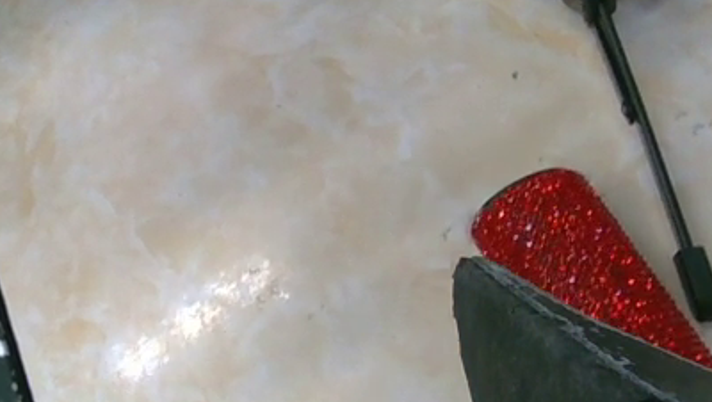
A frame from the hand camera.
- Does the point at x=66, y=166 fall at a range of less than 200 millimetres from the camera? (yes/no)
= No.
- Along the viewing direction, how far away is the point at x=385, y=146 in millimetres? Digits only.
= 303
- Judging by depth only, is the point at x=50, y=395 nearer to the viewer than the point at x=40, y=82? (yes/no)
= Yes.
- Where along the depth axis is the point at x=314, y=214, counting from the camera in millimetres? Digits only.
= 301
